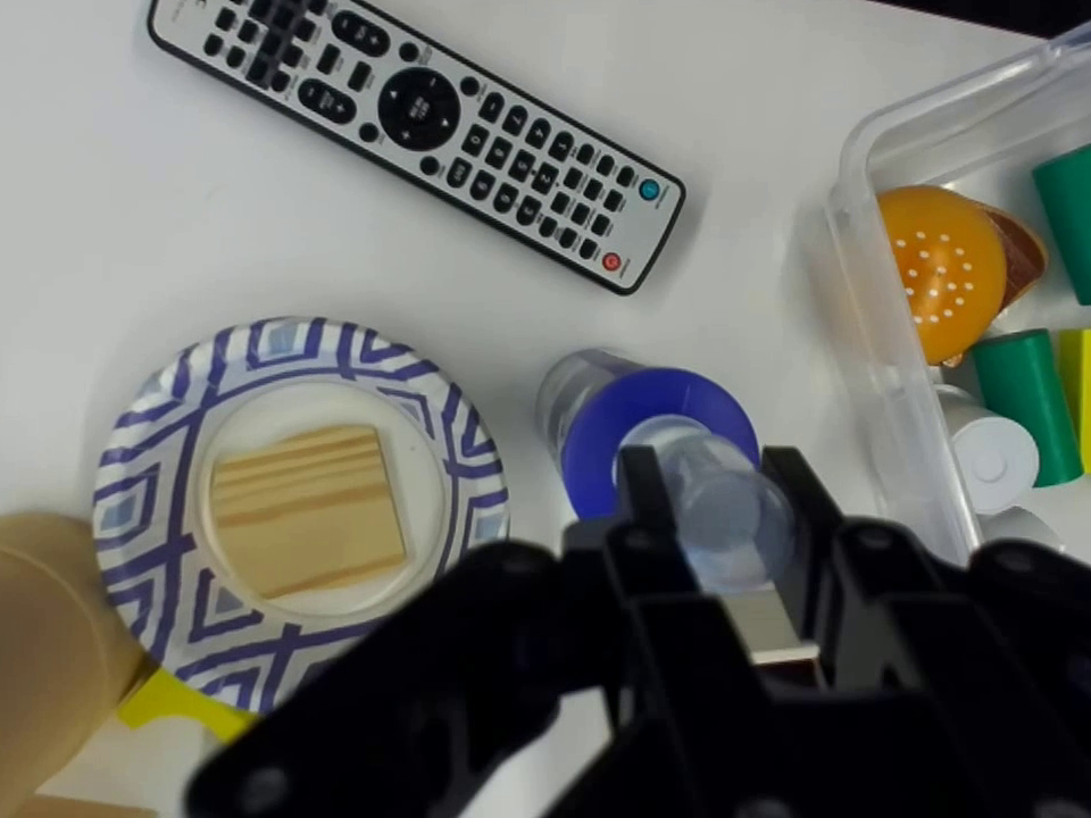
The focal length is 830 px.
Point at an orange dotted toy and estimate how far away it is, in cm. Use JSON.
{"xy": [943, 234], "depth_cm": 32.3}
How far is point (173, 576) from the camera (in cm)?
31.9
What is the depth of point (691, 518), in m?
0.148
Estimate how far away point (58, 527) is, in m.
0.324
